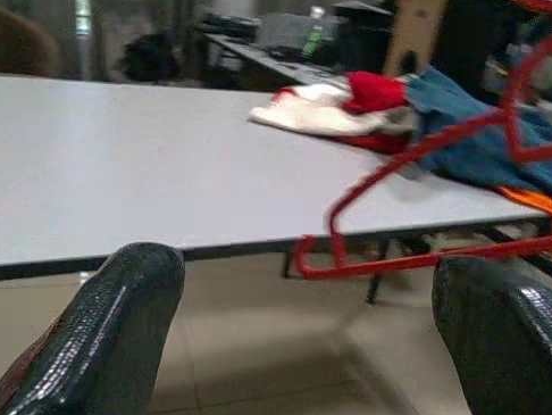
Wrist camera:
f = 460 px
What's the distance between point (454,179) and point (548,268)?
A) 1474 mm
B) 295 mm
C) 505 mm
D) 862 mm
C
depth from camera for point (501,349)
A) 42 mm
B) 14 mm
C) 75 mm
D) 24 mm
C
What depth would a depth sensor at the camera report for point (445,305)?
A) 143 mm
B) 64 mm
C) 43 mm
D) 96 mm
D
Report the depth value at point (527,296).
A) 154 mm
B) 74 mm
B
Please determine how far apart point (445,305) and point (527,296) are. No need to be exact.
23 mm
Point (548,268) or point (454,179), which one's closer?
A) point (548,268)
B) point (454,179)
B
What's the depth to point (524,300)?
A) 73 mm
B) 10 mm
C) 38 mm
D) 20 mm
A
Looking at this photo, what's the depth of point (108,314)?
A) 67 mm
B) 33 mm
A
